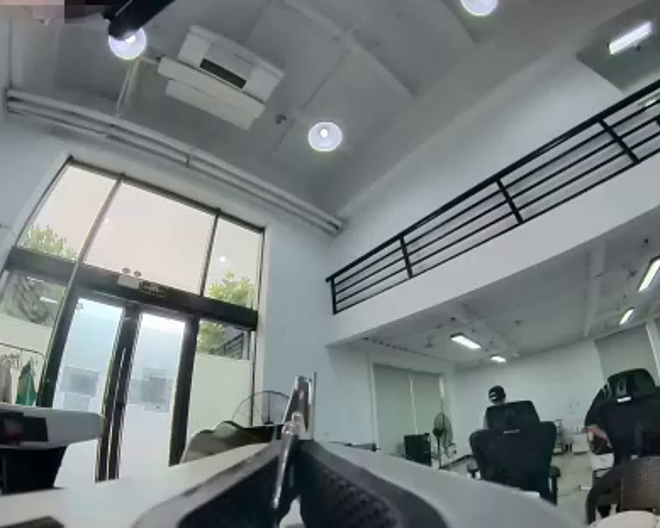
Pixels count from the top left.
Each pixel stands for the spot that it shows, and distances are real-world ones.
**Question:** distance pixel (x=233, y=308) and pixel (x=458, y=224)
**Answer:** Estimated: 333.7 centimetres.

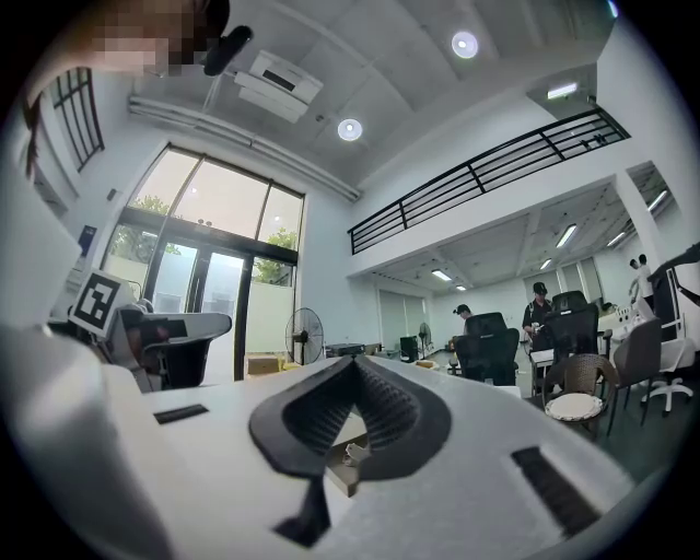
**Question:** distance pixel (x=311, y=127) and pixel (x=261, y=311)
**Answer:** Estimated: 470.1 centimetres.

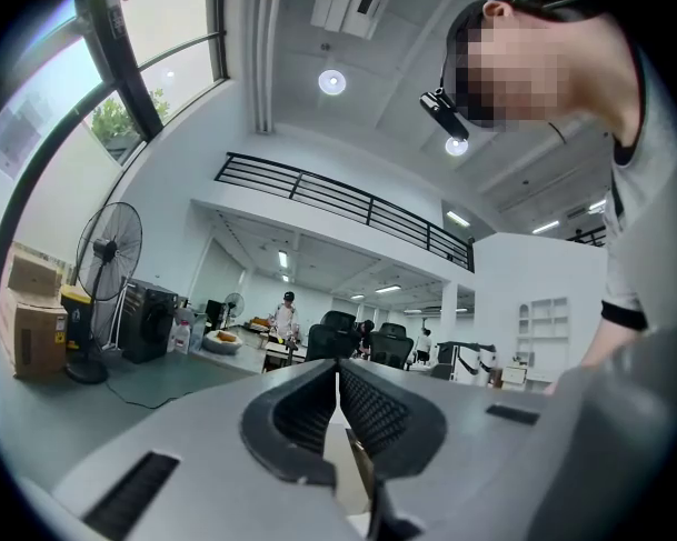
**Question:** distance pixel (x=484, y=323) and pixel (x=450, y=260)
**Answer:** Estimated: 170.4 centimetres.

